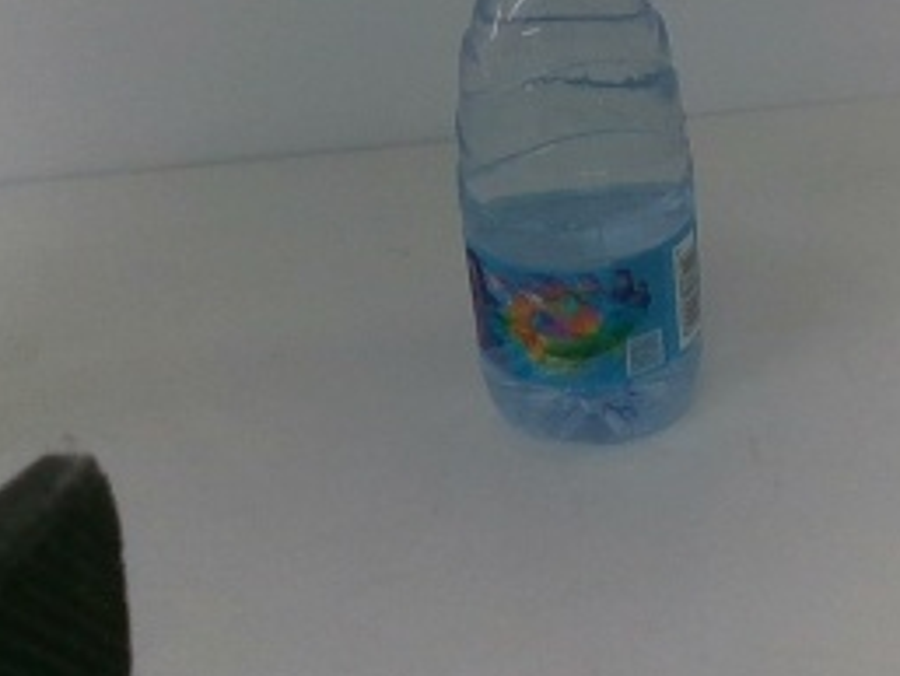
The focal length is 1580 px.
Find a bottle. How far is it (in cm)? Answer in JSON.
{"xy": [572, 113], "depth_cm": 40.7}
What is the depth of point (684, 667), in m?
0.37
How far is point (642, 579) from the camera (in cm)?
39.6
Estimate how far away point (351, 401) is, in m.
0.48
